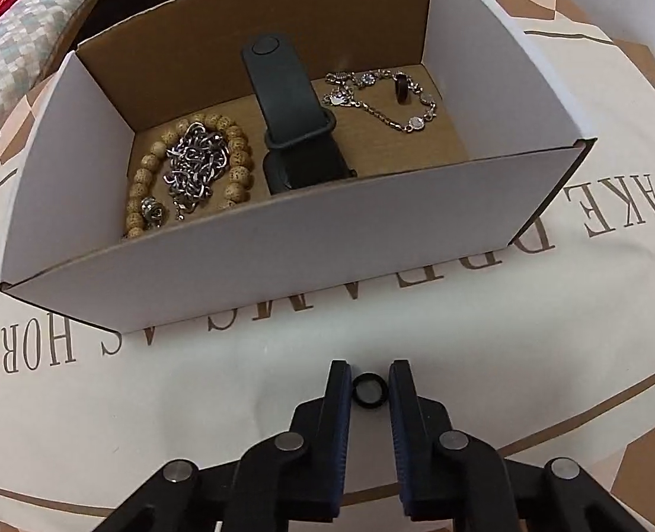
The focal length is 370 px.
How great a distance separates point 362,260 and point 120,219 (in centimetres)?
12.3

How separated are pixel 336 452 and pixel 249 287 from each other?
6.5 cm

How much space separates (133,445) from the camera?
0.127 m

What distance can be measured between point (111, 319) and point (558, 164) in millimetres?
158

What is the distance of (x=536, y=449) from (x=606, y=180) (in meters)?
0.136

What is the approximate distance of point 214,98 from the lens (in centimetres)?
17.7

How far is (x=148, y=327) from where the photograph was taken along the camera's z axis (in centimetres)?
14.3

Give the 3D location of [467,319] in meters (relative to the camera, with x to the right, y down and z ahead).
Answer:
(0.053, 0.020, 0.130)

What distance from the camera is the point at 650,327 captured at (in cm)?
11.6

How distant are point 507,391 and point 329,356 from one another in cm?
6.9

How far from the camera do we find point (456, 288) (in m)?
0.135

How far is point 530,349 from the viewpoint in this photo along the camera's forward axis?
123mm

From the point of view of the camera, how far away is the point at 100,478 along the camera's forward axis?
0.123 meters

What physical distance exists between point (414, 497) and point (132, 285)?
94 mm

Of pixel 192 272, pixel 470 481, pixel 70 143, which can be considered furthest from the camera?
pixel 70 143

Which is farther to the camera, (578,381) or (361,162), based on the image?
(361,162)

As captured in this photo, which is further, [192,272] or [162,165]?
[162,165]

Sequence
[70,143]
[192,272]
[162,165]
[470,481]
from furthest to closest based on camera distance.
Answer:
[162,165] → [70,143] → [192,272] → [470,481]

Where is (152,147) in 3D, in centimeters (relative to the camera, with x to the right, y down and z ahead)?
(-9.2, -6.1, 16.6)

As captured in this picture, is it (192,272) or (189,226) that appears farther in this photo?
(192,272)

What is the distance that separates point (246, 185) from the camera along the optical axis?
0.514ft

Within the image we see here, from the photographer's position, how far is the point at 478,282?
0.441 feet

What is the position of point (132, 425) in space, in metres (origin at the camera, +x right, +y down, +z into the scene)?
(-0.086, 0.067, 0.130)
